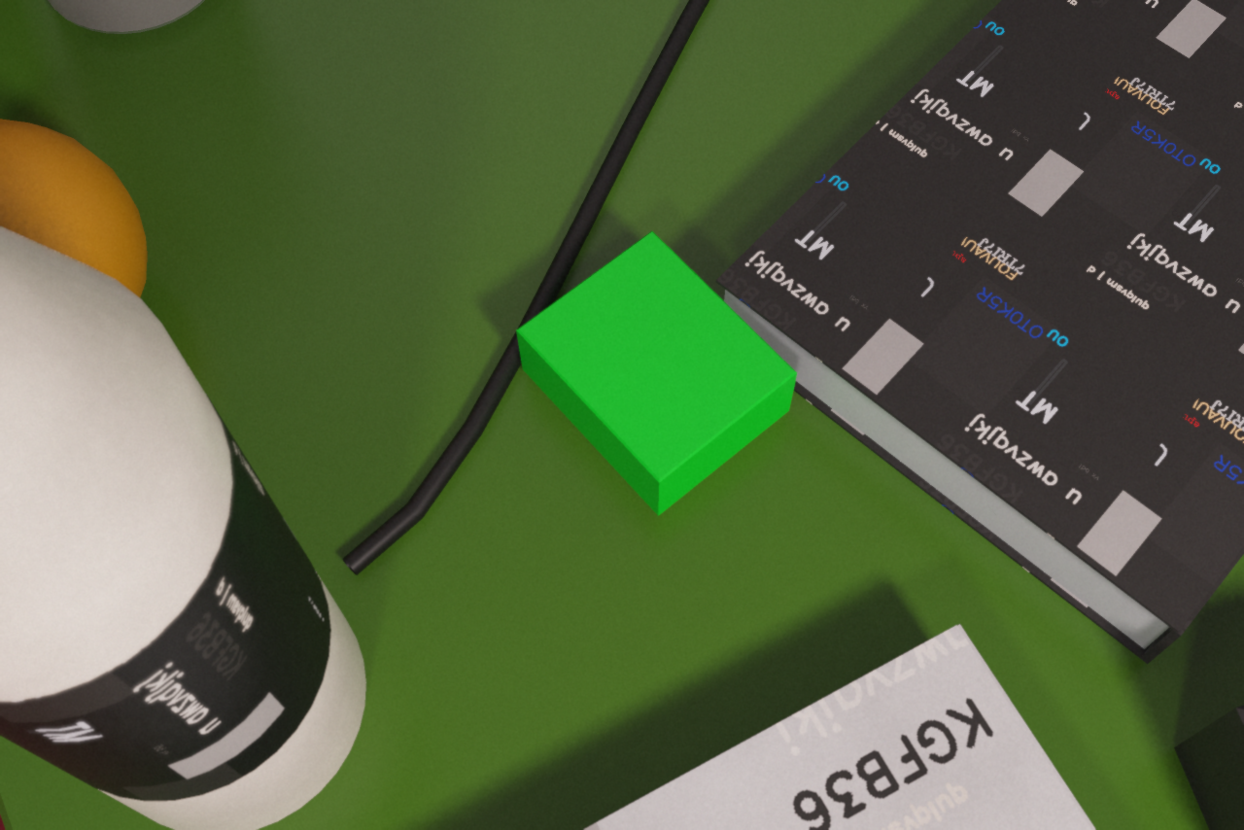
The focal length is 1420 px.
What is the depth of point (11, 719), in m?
0.21
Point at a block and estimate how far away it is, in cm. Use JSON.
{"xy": [656, 370], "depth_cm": 32.6}
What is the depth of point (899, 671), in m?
0.29
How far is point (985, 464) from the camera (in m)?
0.31
